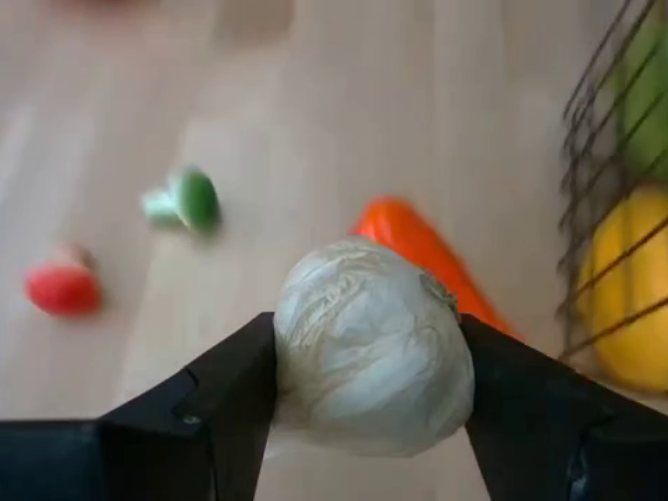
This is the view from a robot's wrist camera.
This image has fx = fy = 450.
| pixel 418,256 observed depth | 0.183 m. |
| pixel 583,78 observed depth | 0.282 m. |
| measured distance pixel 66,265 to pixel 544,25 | 0.320 m. |
